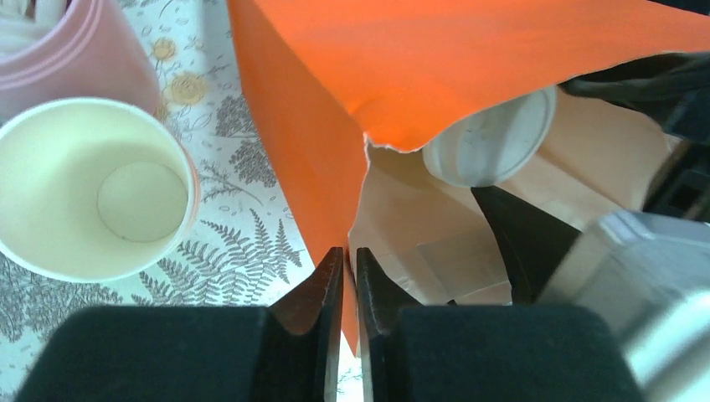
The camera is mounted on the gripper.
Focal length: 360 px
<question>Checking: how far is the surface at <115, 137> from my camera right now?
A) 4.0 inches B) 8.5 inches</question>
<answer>B</answer>
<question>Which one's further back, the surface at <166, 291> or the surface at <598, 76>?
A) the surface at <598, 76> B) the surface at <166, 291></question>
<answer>B</answer>
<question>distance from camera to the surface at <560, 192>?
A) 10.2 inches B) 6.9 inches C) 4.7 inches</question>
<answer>A</answer>
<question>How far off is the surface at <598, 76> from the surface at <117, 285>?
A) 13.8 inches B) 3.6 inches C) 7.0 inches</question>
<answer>A</answer>
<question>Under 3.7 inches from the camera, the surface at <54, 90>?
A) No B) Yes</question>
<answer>A</answer>
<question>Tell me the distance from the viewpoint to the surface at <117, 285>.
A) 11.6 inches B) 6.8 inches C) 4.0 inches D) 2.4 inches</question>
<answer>A</answer>
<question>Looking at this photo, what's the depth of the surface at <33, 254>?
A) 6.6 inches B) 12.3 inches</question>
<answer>A</answer>
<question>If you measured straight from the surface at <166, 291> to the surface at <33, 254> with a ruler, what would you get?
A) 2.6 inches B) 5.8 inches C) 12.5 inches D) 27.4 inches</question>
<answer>B</answer>
